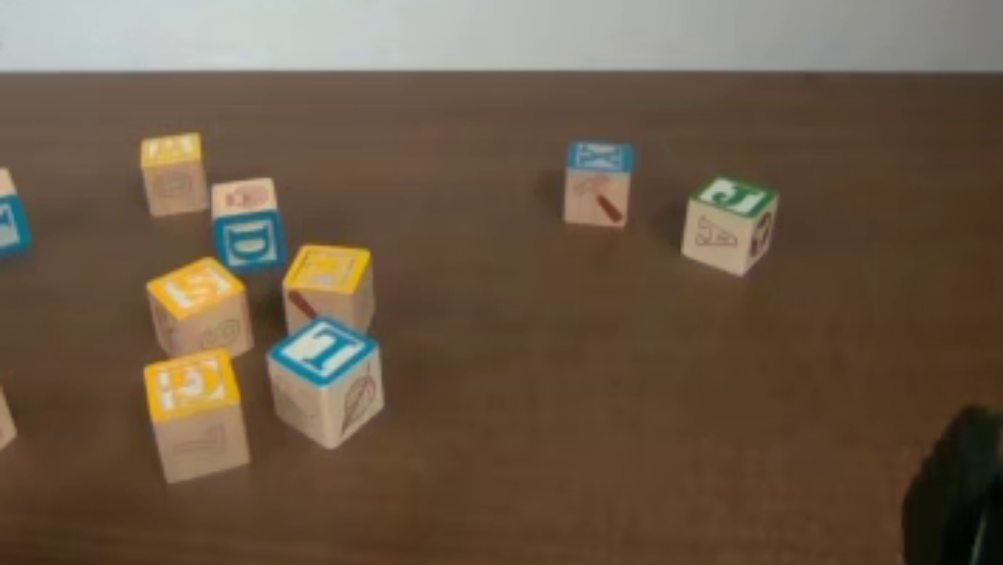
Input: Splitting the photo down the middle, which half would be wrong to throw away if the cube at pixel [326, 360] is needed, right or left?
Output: Left.
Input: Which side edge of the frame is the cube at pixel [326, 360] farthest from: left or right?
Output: Right.
